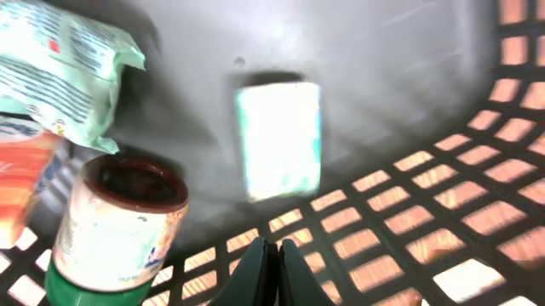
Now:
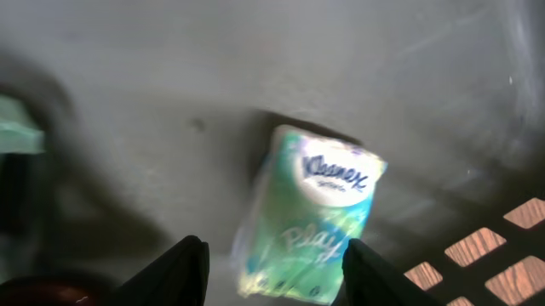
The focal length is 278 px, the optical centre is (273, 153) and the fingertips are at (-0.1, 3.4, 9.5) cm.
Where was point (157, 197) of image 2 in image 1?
[210, 110]
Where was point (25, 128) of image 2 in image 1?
[139, 53]
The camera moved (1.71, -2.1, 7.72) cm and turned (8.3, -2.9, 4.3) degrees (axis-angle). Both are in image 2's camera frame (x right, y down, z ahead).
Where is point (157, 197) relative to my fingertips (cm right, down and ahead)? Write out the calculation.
Same point in image 1: (210, 110)
Lens distortion: small
Corrected for the turn = (210, 110) rotated by (-8.3, 2.9, -4.3) degrees = (224, 155)
Shift in x = 224 - 157 = 67 px
Pixels from centre = 224 - 273 = -49 px
Depth = (focal length * move right - pixels from centre * move ahead) / shift = (278 * 1.71 - (-49) * 7.72) / 67 = (475.38 - (-378.28)) / 67 = 853.66 / 67 = 12.7 cm
Right of the camera = (x - centre x) * depth / focal length = (157 - 273) * 12.7 / 278 = -5.3 cm
Down from the camera = (y - centre y) * depth / focal length = (197 - 153) * 12.7 / 278 = 2.0 cm
Offset = (right, down, depth) - fingertips = (-5.3, 2.0, 12.7) - (-0.1, 3.4, 9.5) = (-5.2, -1.4, 3.2) cm
Between the fingers? no
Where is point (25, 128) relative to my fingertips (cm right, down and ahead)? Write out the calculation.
Same point in image 1: (139, 53)
Lens distortion: small
Corrected for the turn = (139, 53) rotated by (-8.3, 2.9, -4.3) degrees = (155, 107)
Shift in x = 155 - 25 = 130 px
Pixels from centre = 155 - 273 = -118 px
Depth = (focal length * move right - pixels from centre * move ahead) / shift = (278 * 1.71 - (-118) * 7.72) / 130 = (475.38 - (-910.96)) / 130 = 1386.34 / 130 = 10.7 cm
Right of the camera: about -9.7 cm
Down from the camera: about -1.0 cm
Offset = (right, down, depth) - fingertips = (-9.7, -1.0, 10.7) - (-0.1, 3.4, 9.5) = (-9.6, -4.4, 1.2) cm
Between the fingers? no
